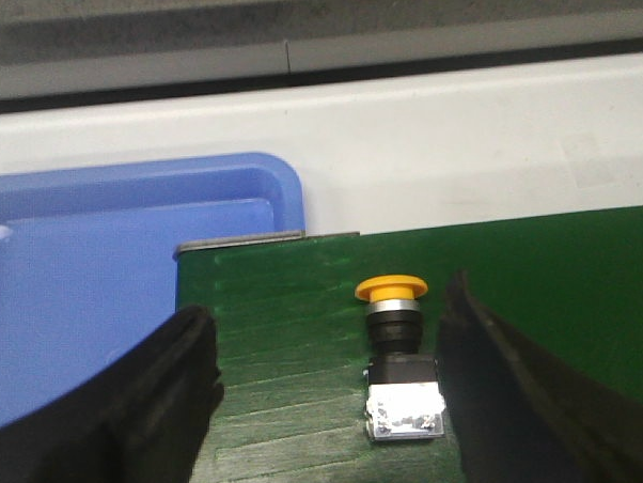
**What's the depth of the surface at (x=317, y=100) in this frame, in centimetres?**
~42.8 centimetres.

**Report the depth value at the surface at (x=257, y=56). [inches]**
~15.8 inches.

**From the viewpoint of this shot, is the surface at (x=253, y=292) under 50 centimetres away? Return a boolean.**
True

